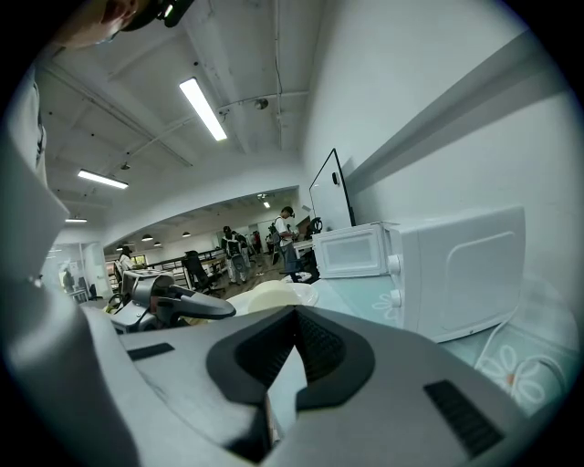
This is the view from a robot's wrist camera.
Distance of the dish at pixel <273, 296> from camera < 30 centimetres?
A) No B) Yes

B) Yes

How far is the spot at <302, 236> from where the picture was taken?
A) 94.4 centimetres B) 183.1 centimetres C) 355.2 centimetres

C) 355.2 centimetres

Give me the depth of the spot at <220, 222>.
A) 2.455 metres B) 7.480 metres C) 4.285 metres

C) 4.285 metres

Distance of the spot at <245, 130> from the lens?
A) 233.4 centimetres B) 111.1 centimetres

A) 233.4 centimetres

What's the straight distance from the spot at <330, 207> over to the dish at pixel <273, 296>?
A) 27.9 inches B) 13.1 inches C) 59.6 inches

C) 59.6 inches

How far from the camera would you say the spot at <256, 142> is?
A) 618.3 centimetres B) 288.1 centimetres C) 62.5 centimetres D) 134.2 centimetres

B) 288.1 centimetres

